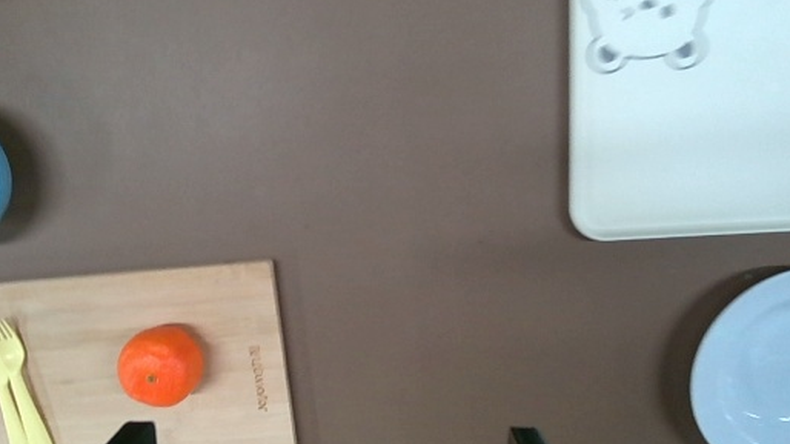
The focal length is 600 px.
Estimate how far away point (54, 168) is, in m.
0.57
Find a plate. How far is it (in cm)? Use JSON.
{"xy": [773, 381], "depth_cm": 59.1}
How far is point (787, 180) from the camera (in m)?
0.56
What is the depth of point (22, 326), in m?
0.59
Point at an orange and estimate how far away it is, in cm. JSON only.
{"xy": [162, 360], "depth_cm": 53.2}
